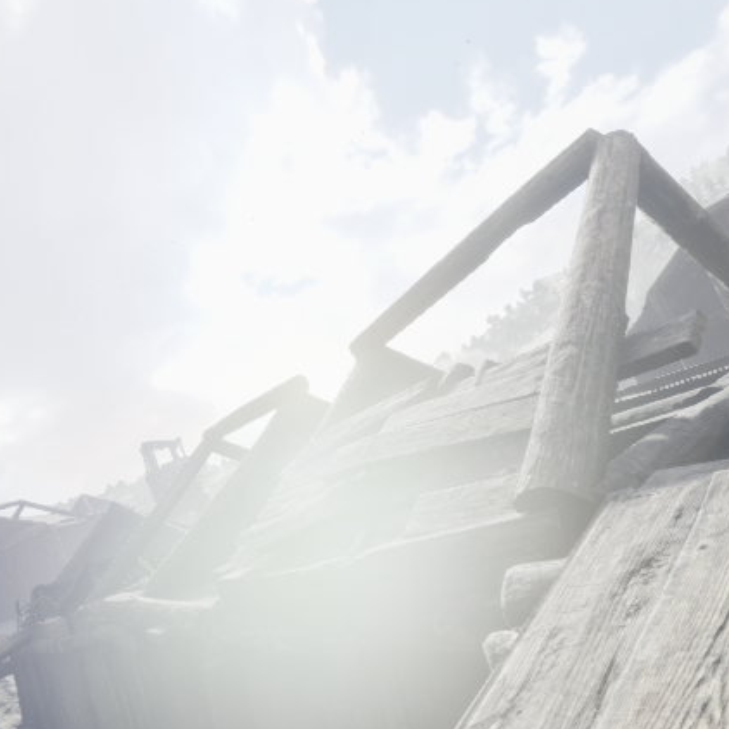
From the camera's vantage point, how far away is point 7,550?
3728cm

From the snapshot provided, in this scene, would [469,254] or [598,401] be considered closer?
[598,401]

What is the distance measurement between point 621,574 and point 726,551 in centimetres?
37

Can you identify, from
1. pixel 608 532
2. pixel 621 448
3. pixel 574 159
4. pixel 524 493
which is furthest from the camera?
pixel 574 159

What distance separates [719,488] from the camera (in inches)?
96.7

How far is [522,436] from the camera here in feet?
14.0

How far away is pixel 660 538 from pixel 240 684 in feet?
17.5

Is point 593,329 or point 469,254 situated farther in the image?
point 469,254

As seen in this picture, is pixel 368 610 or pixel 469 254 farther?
pixel 469 254

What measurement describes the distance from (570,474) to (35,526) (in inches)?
1749

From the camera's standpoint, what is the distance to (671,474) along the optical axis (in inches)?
116

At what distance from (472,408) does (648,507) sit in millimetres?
2375

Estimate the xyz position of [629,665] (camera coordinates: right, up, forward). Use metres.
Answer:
(0.80, -0.92, 1.68)

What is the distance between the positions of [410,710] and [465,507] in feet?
5.58

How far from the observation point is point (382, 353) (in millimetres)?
10072

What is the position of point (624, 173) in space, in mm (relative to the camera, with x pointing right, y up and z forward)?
(2510, 1827, 5955)

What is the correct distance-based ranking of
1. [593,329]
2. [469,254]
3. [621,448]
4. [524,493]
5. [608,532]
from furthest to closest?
[469,254] > [621,448] > [593,329] > [524,493] > [608,532]

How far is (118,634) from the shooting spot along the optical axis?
8.44m

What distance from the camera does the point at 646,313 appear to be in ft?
75.5

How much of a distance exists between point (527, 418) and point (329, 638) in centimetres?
243

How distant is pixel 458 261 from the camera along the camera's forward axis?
8.34 metres

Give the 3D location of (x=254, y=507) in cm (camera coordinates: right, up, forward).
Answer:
(-212, -275, 1015)

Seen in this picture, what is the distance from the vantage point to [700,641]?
5.37 ft
